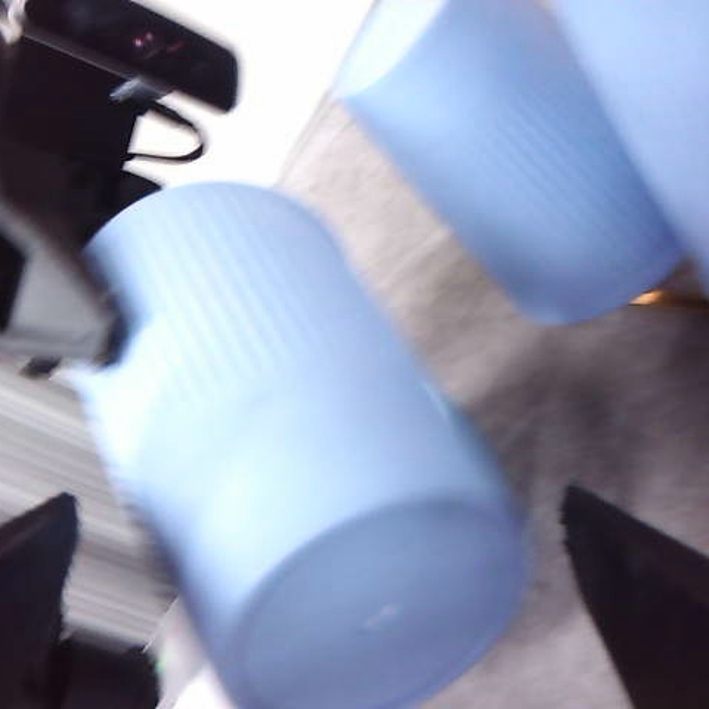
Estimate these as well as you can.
the cup at (296, 474) left/right from fingers = 6 mm left
the cup at (296, 474) above/below tool axis (wrist cam) = 2 mm up
